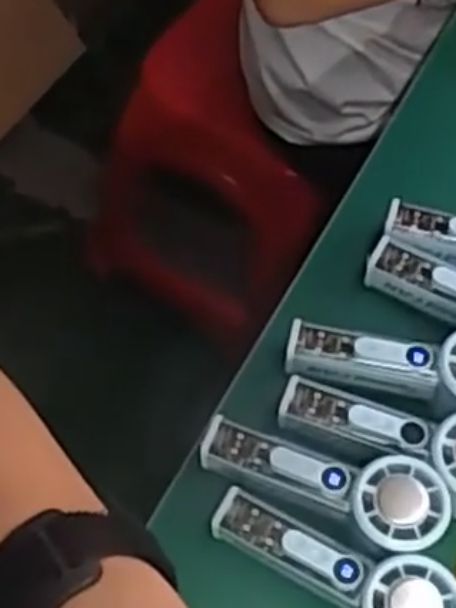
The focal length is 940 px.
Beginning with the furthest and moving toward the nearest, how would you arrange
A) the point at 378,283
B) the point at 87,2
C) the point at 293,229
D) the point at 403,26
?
the point at 87,2
the point at 293,229
the point at 403,26
the point at 378,283

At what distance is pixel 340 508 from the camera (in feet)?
1.90

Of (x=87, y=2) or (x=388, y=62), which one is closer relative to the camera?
(x=388, y=62)

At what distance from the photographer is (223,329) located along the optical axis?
1350 mm

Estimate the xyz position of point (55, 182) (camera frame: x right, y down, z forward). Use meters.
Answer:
(-0.289, -0.203, 1.556)

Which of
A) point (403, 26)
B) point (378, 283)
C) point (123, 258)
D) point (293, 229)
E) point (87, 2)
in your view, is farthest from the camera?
point (87, 2)

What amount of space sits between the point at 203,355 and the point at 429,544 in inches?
32.95

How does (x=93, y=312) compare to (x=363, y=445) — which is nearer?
(x=363, y=445)

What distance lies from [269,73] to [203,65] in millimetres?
127

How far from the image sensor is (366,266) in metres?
0.67

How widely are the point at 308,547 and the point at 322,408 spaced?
91mm

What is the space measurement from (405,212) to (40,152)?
1029 millimetres

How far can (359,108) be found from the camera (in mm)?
943

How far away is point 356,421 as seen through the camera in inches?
23.60

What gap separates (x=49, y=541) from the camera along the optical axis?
0.28 meters

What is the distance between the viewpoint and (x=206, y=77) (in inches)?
41.16

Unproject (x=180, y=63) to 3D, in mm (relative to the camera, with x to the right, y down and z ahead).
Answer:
(-53, -269, 1051)

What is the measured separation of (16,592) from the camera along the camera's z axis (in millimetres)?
283

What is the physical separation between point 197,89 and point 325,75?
0.19 meters

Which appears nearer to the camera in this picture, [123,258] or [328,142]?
[328,142]

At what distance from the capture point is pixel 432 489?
565 mm

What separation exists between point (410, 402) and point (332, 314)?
0.09 m

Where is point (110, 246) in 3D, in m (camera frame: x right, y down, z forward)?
(-0.177, -0.086, 1.410)
